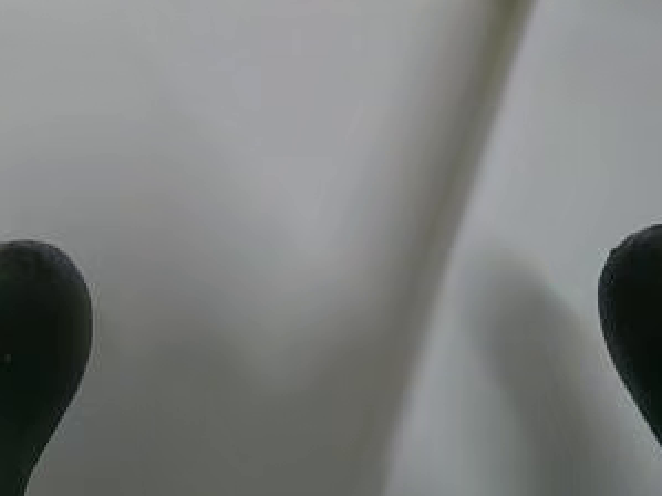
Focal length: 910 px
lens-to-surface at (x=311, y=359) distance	12 cm
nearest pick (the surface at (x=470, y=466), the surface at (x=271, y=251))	the surface at (x=470, y=466)
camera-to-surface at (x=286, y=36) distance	16 cm
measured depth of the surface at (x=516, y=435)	11 cm
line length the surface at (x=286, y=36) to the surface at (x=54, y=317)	9 cm
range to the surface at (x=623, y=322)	10 cm
